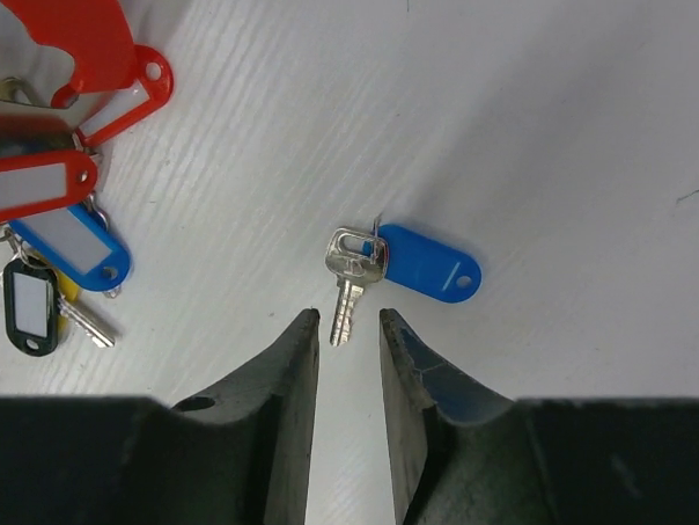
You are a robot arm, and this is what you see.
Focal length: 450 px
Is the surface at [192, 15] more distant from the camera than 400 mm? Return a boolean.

False

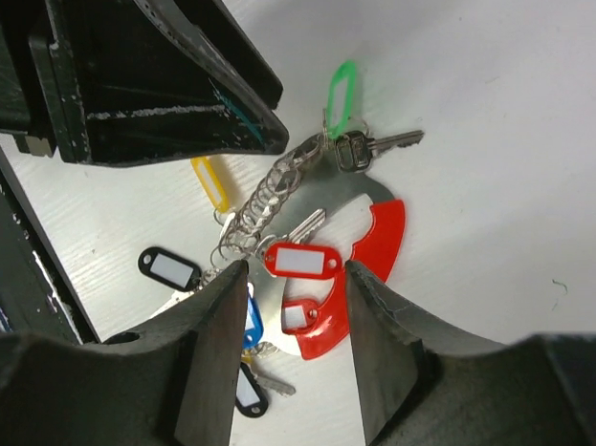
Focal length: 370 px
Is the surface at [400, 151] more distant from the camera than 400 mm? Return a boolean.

False

